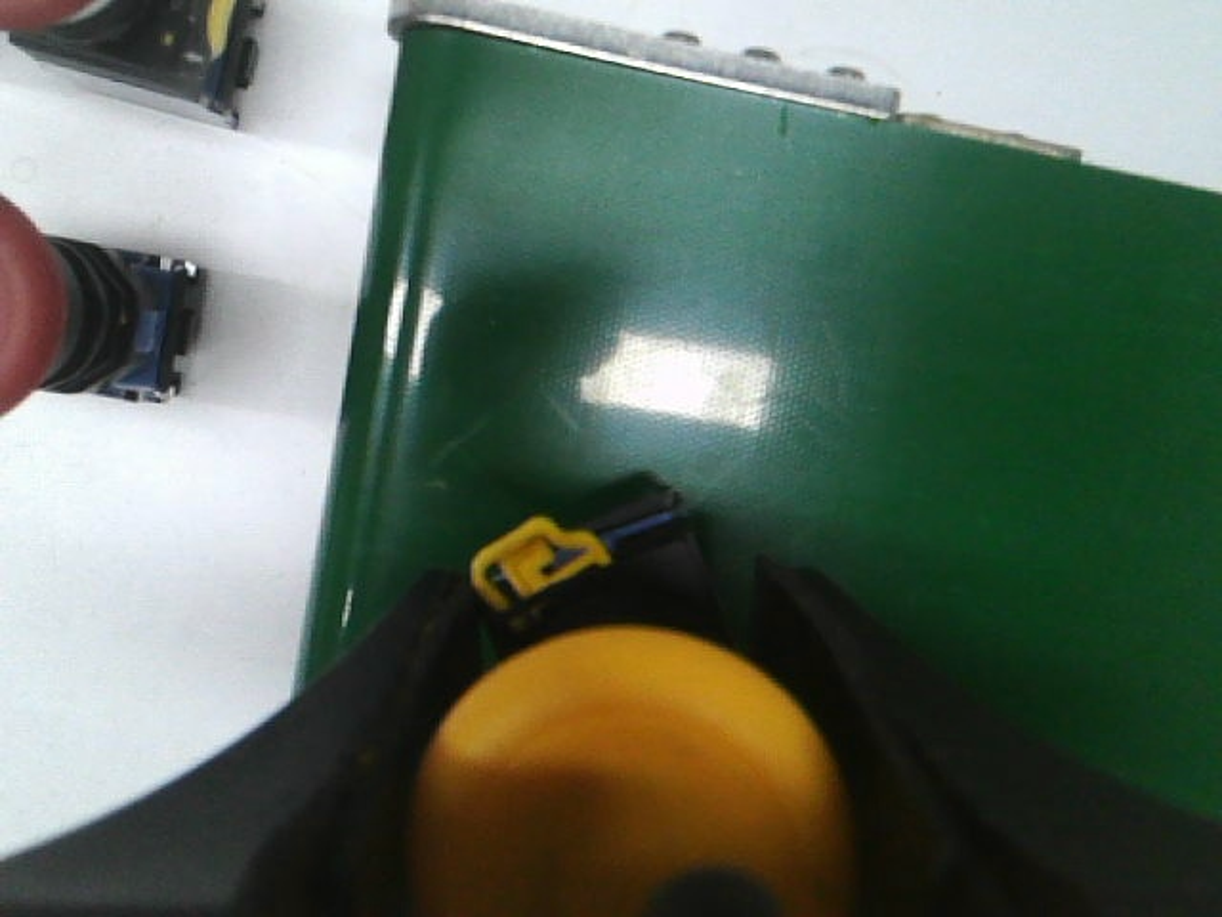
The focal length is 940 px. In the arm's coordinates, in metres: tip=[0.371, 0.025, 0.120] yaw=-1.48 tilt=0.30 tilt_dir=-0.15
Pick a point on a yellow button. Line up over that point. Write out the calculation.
Yellow button: at (631, 765)
Where the gripper would land: (609, 687)
Error right in the picture ≈ -0.001 m
Error up in the picture ≈ 0.006 m (measured parallel to the ground, though from here the point appears below the landing spot)
Picture right, in the arm's axes = (cos(yaw), sin(yaw)) = (cos(-1.48), sin(-1.48)) = (0.091, -0.996)
Picture up, in the arm's axes = (-sin(yaw), cos(yaw)) = (0.996, 0.091)
Move = error right × picture right + error up × picture up = -0.001 × (0.091, -0.996) + 0.006 × (0.996, 0.091) = (0.006, 0.002) m
New position = tip + move = (0.371, 0.025) + (0.006, 0.002) = (0.377, 0.027) m
Distance to move = √(0.006² + 0.002²) = 0.006 m
Lined up before the move (within 0.02 m)? 0.006 < 0.02, so yes
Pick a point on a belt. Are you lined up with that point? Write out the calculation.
Belt: at (860, 381)
Where the gripper would land: (609, 687)
Error right in the picture ≈ 0.044 m
Error up in the picture ≈ 0.038 m
Picture right, in the arm's axes = (cos(yaw), sin(yaw)) = (cos(-1.48), sin(-1.48)) = (0.091, -0.996)
Picture up, in the arm's axes = (-sin(yaw), cos(yaw)) = (0.996, 0.091)
Move = error right × picture right + error up × picture up = 0.044 × (0.091, -0.996) + 0.038 × (0.996, 0.091) = (0.042, -0.040) m
New position = tip + move = (0.371, 0.025) + (0.042, -0.040) = (0.413, -0.015) m
Distance to move = √(0.042² + (-0.040)²) = 0.058 m
Lined up (within 0.02 m)? 0.058 ≥ 0.02, so no
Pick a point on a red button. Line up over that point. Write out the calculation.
Red button: at (86, 323)
Where the gripper would land: (609, 687)
Error right in the picture ≈ -0.085 m
Error up in the picture ≈ 0.044 m
Picture right, in the arm's axes = (cos(yaw), sin(yaw)) = (cos(-1.48), sin(-1.48)) = (0.091, -0.996)
Picture up, in the arm's axes = (-sin(yaw), cos(yaw)) = (0.996, 0.091)
Move = error right × picture right + error up × picture up = -0.085 × (0.091, -0.996) + 0.044 × (0.996, 0.091) = (0.036, 0.089) m
New position = tip + move = (0.371, 0.025) + (0.036, 0.089) = (0.407, 0.114) m
Distance to move = √(0.036² + 0.089²) = 0.096 m
Lined up before the move (within 0.02 m)? 0.096 ≥ 0.02, so no
